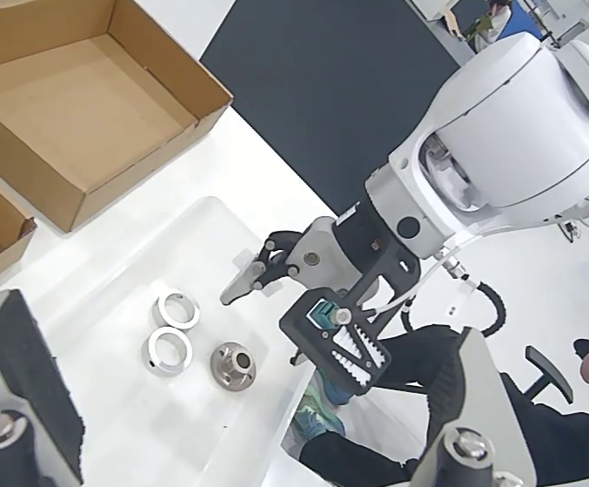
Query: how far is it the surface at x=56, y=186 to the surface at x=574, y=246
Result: approximately 671 centimetres
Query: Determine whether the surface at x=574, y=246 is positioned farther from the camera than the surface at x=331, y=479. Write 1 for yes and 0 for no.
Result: 1
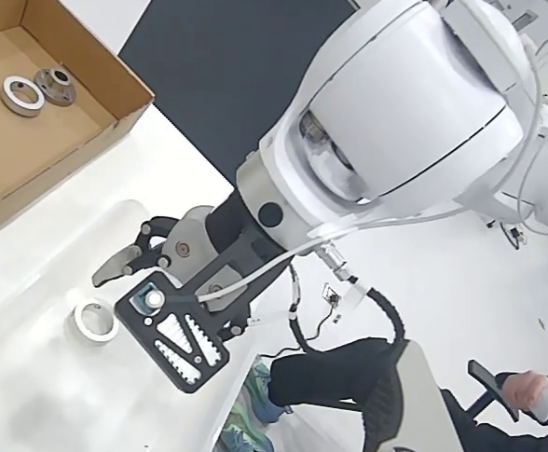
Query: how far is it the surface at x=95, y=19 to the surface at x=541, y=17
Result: approximately 657 centimetres
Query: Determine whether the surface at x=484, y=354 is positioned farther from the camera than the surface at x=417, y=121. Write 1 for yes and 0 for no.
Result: 1
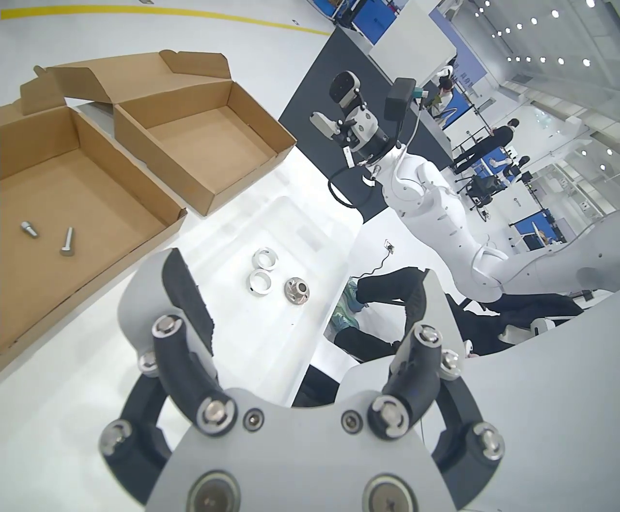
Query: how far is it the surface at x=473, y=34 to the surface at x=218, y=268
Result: approximately 842 centimetres
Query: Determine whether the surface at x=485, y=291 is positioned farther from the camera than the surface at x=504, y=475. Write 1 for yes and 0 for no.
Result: 1
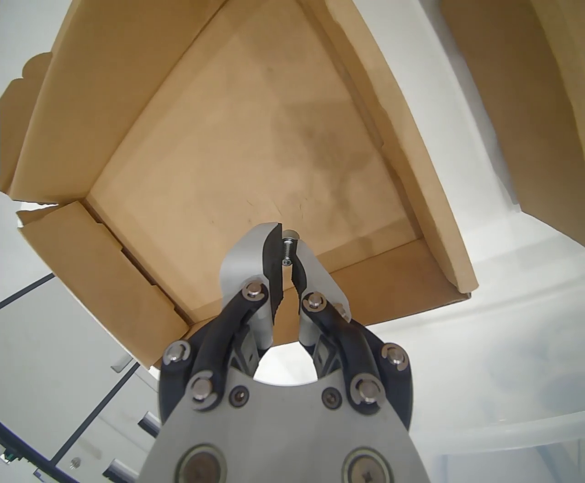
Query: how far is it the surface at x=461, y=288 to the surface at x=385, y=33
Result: approximately 14 centimetres
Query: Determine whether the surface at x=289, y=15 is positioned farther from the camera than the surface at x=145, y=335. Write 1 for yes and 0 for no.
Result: 0
